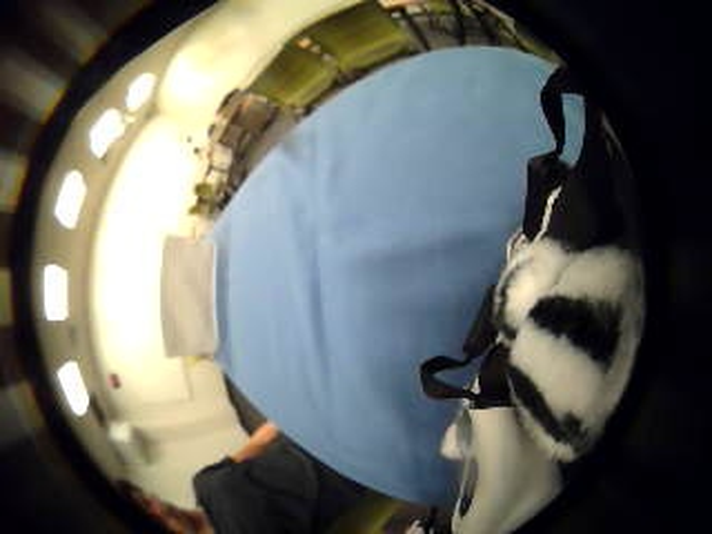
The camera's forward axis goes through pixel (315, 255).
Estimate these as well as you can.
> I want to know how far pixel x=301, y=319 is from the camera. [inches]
I'd estimate 7.1 in.
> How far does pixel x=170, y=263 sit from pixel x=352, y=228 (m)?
About 0.475 m, straight-line.
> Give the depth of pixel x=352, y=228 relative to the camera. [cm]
The depth is 14.8 cm.
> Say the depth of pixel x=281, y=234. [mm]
It's about 223 mm away.
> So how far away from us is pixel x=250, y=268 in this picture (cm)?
Estimated at 27.9 cm.
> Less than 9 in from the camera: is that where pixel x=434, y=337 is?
Yes
